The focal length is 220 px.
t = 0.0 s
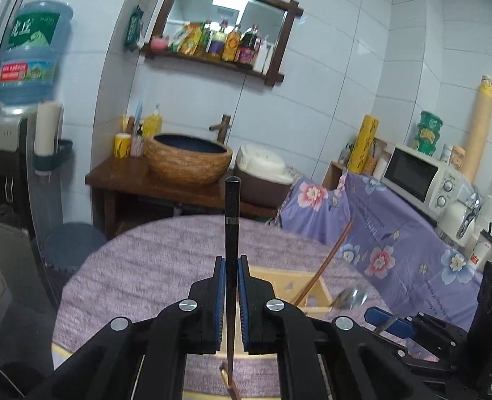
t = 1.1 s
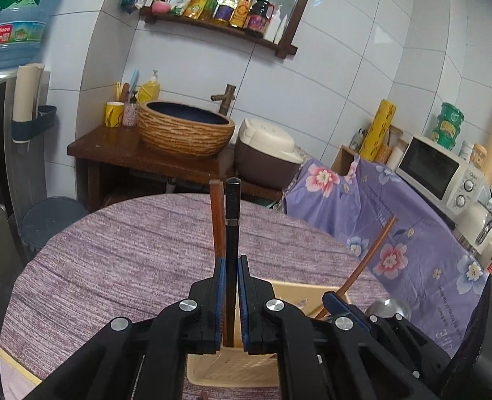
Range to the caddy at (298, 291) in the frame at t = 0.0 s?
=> The camera is 32.3 cm from the caddy at (298, 291) in the frame at t = 0.0 s.
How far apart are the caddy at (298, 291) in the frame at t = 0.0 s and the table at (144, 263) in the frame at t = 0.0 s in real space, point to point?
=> They're about 32.0 cm apart.
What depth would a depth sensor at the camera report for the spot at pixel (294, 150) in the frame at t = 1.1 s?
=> The depth is 75.1 cm.
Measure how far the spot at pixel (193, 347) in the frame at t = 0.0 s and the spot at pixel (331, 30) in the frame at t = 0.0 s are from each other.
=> Best guess: 154.7 cm.
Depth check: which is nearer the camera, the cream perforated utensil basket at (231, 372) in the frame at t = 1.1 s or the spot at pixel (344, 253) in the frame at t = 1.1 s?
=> the cream perforated utensil basket at (231, 372) in the frame at t = 1.1 s
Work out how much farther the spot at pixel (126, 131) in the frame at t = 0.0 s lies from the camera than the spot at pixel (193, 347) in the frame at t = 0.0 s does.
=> Depth difference is 94.4 cm.
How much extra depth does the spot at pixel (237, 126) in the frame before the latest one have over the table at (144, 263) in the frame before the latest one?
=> 76.0 cm farther.
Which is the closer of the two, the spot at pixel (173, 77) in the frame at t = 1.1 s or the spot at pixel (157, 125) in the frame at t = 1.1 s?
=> Pretty sure it's the spot at pixel (157, 125) in the frame at t = 1.1 s.
